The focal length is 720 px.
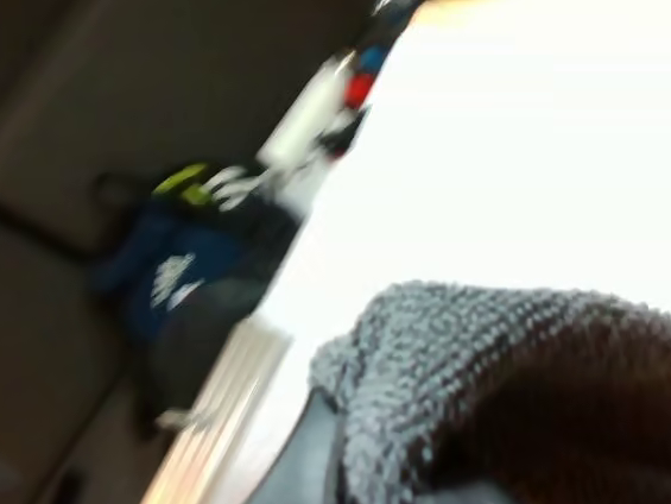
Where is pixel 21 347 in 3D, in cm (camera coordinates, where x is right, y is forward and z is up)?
(-50.6, 117.3, -15.5)

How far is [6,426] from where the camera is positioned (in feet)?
3.946

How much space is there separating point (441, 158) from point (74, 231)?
678 mm

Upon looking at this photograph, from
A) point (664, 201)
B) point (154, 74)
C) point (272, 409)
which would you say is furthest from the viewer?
point (154, 74)

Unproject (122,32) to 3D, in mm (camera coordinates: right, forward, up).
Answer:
(-318, 1099, 328)

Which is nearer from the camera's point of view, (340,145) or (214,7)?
(340,145)

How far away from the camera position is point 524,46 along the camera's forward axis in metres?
0.727

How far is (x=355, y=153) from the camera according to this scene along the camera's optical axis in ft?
2.692

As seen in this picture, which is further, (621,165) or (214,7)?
(214,7)

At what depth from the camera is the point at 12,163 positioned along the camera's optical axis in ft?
3.531

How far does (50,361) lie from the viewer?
1206 millimetres

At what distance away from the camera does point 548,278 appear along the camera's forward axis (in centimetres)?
57.3

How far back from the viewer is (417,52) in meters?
0.838

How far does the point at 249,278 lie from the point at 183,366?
0.482 feet

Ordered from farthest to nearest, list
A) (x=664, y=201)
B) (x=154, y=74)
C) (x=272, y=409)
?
(x=154, y=74) → (x=272, y=409) → (x=664, y=201)

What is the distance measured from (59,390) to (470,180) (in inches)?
34.07

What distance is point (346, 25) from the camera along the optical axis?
128.4 centimetres

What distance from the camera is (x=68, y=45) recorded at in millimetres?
1067

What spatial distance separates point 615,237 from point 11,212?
0.888 m

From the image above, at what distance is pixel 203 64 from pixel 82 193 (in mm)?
281

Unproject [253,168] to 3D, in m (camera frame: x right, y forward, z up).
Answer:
(-0.128, 1.130, 0.131)

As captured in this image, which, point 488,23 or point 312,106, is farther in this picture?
point 312,106

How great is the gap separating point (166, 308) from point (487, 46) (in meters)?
0.575
